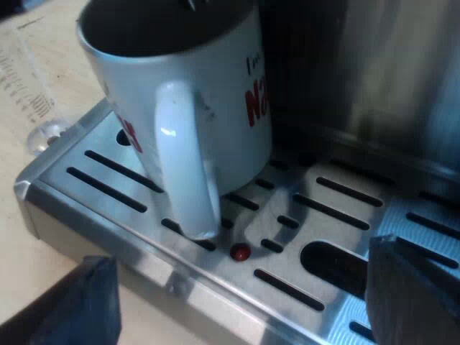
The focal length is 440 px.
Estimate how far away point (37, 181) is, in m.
0.270
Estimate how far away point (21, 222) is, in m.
0.323
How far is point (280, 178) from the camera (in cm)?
24.7
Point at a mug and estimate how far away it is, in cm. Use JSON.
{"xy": [194, 108], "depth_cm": 17.3}
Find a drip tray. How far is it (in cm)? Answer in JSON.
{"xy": [72, 212], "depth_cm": 25.4}
